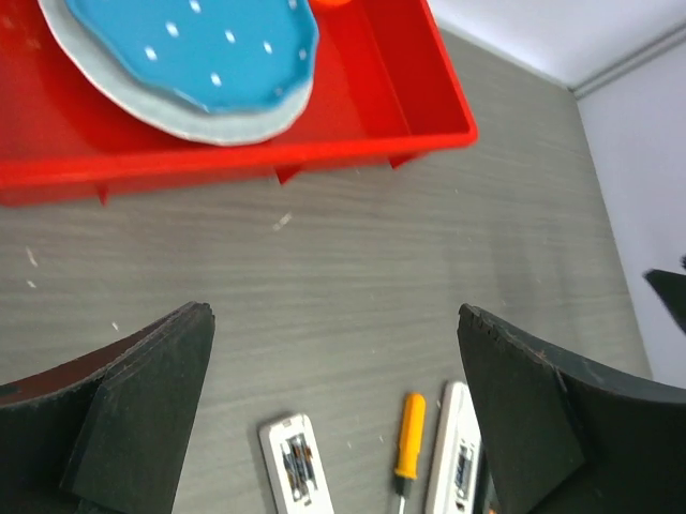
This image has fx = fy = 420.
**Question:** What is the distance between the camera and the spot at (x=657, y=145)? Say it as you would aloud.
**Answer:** Seven hundred forty-two millimetres

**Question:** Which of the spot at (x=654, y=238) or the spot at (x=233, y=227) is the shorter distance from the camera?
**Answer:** The spot at (x=233, y=227)

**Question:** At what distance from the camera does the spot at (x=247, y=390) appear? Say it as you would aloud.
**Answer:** Three hundred twenty millimetres

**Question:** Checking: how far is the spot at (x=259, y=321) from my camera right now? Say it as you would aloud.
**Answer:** Three hundred forty-one millimetres

